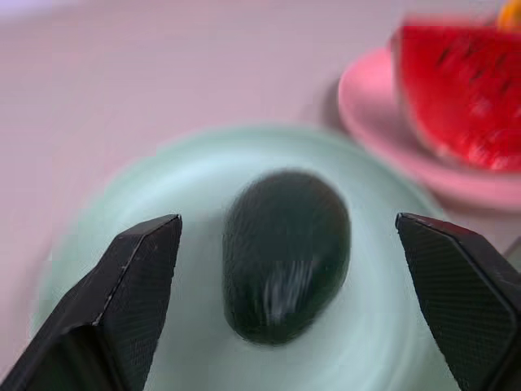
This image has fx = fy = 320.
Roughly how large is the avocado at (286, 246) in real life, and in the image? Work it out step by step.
Physical size ≈ 7.3 cm
Endpoints: (286, 171), (286, 342)
Apparent size = 342 - 171 = 171 px
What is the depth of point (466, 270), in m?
0.068
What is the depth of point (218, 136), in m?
0.212
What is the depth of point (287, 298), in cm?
10.9
